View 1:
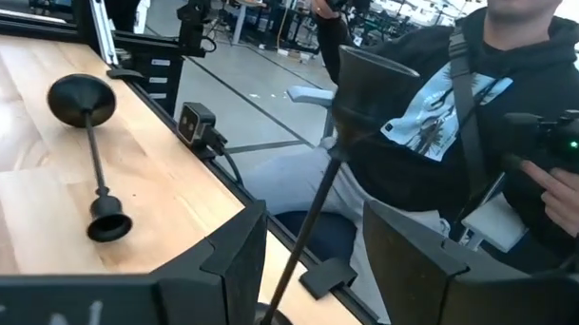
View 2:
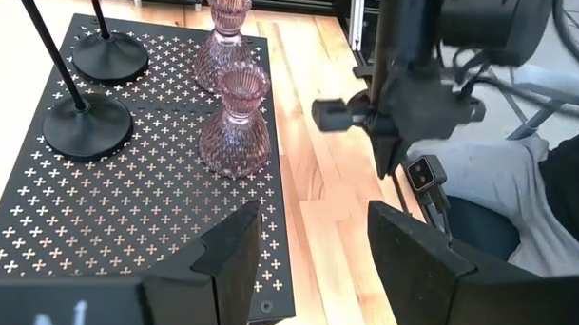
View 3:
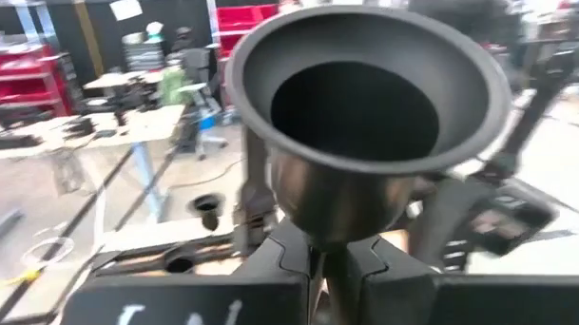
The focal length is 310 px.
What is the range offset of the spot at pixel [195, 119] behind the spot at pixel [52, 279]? It's 1.454 metres deeper.
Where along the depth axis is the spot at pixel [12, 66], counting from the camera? Around 3.761 metres.
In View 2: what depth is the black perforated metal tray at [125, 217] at About 0.241 metres.
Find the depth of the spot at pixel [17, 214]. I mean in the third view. Maybe 2.513 metres.
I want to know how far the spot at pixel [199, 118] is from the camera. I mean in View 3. Estimated at 3.328 metres.
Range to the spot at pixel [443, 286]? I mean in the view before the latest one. 0.064 metres, roughly.
